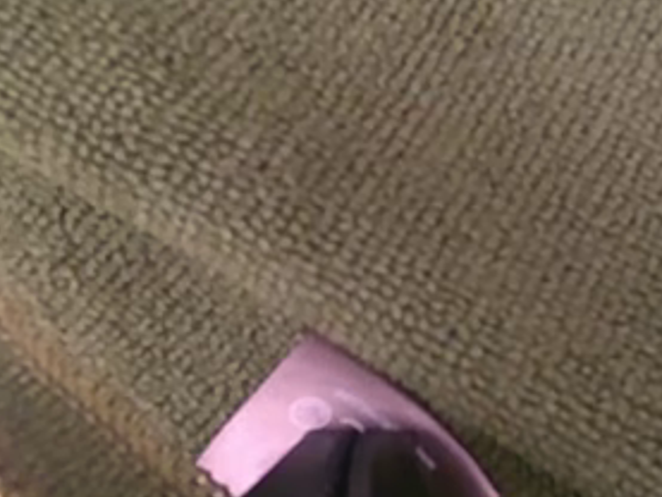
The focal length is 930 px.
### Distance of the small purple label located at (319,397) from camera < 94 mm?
Nope

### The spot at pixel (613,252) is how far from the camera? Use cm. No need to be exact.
15 cm or so.

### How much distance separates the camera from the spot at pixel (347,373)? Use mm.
About 158 mm from the camera.

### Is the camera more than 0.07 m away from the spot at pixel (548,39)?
Yep

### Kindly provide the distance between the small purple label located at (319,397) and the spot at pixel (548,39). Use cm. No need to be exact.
They're about 7 cm apart.

